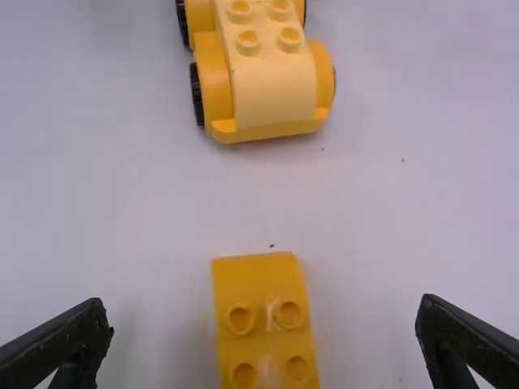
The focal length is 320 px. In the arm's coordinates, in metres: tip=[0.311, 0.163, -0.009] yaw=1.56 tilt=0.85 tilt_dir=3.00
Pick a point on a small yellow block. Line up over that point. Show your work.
Small yellow block: pixel (263, 284)
Spot straight below the gripper: (260, 315)
Error right in the picture ≈ 0.002 m
Error up in the picture ≈ 0.010 m
Picture right, in the arm's axes = (cos(yaw), sin(yaw)) = (cos(1.56), sin(1.56)) = (0.011, 1.000)
Picture up, in the arm's axes = (-sin(yaw), cos(yaw)) = (-1.000, 0.011)
Move = error right × picture right + error up × picture up = 0.002 × (0.011, 1.000) + 0.010 × (-1.000, 0.011) = (-0.010, 0.002) m
Goal = tip + move = (0.311, 0.163) + (-0.010, 0.002) = (0.301, 0.165) m
Length of the move = √((-0.010)² + 0.002²) = 0.010 m
Lined up before the move (within 0.02 m)? 0.010 < 0.02, so yes
